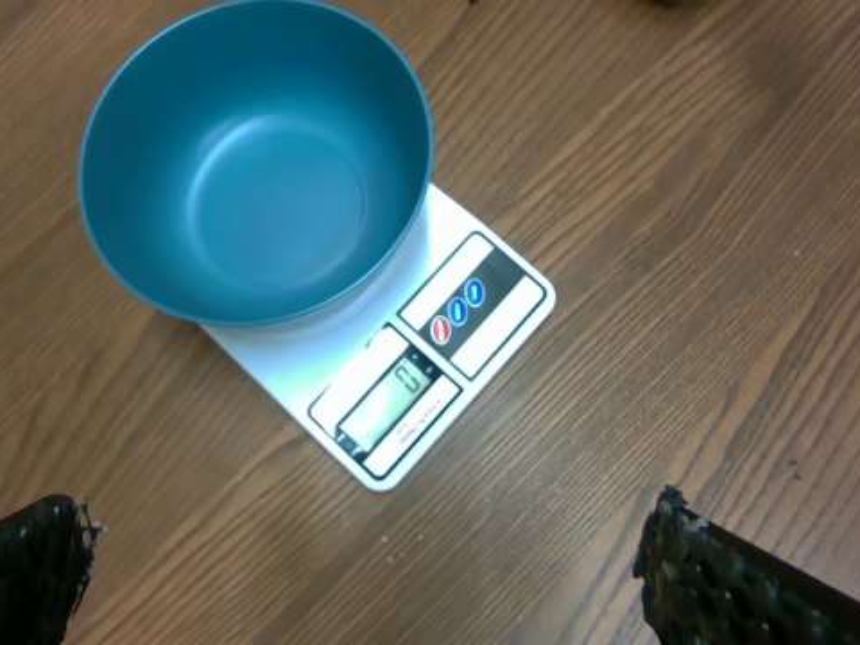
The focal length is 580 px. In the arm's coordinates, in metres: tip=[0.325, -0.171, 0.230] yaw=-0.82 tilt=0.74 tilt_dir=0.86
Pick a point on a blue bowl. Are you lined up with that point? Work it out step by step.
Blue bowl: at (257, 154)
Where the gripper would land if it went straight down: (410, 502)
Offset right in the picture ≈ -0.083 m
Offset up in the picture ≈ 0.190 m
Picture right, in the arm's axes = (cos(yaw), sin(yaw)) = (cos(-0.82), sin(-0.82)) = (0.682, -0.731)
Picture up, in the arm's axes = (-sin(yaw), cos(yaw)) = (0.731, 0.682)
Move = offset right · picture right + offset up · picture up = -0.083 · (0.682, -0.731) + 0.190 · (0.731, 0.682) = (0.082, 0.190) m
New position = tip + move = (0.325, -0.171) + (0.082, 0.190) = (0.407, 0.019) m
Length of the move = √(0.082² + 0.190²) = 0.207 m
Lined up (within 0.02 m)? 0.207 ≥ 0.02, so no
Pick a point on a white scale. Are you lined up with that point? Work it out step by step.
White scale: at (377, 366)
Where the gripper would land if it went straight down: (410, 502)
Offset right in the picture ≈ -0.016 m
Offset up in the picture ≈ 0.071 m
Picture right, in the arm's axes = (cos(yaw), sin(yaw)) = (cos(-0.82), sin(-0.82)) = (0.682, -0.731)
Picture up, in the arm's axes = (-sin(yaw), cos(yaw)) = (0.731, 0.682)
Move = offset right · picture right + offset up · picture up = -0.016 · (0.682, -0.731) + 0.071 · (0.731, 0.682) = (0.041, 0.060) m
New position = tip + move = (0.325, -0.171) + (0.041, 0.060) = (0.366, -0.111) m
Length of the move = √(0.041² + 0.060²) = 0.073 m
Lined up (within 0.02 m)? 0.073 ≥ 0.02, so no
